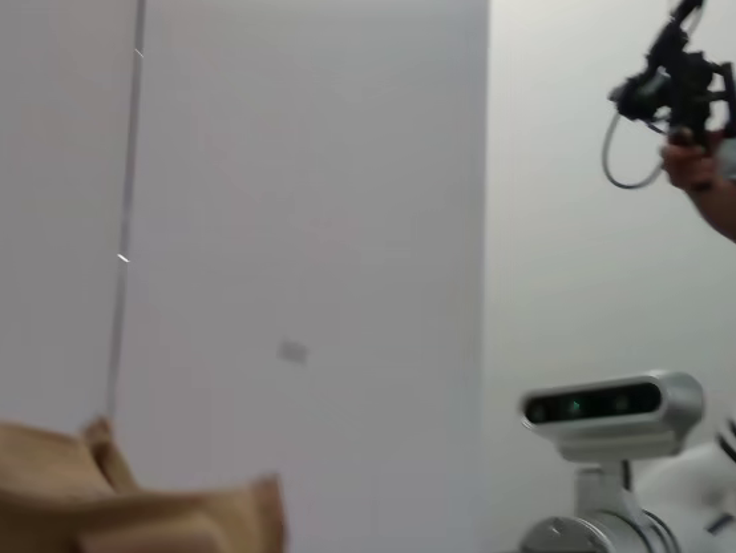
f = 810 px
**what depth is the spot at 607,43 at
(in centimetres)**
186.3 cm

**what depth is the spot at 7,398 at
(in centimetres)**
67.5 cm

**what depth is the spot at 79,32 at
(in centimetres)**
77.7 cm

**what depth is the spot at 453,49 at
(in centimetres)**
89.1 cm

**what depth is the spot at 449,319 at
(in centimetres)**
87.4 cm

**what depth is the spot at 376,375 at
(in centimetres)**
87.3 cm

